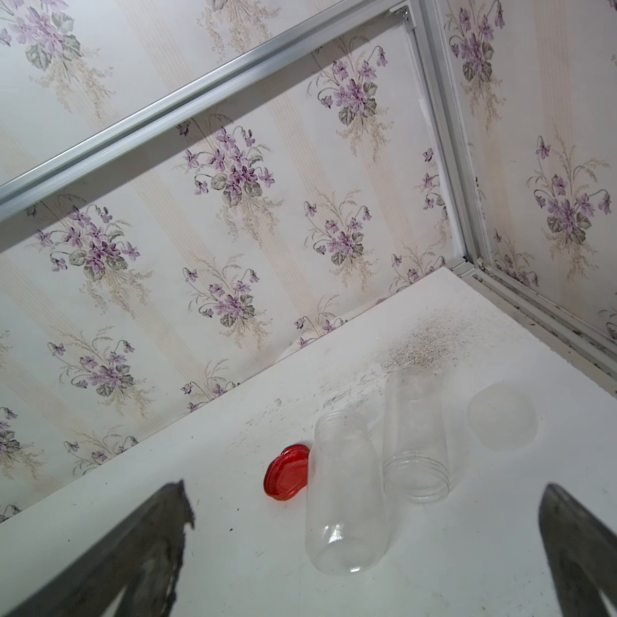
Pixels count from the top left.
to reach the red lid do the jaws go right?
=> no
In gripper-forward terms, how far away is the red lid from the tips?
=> 231 millimeters
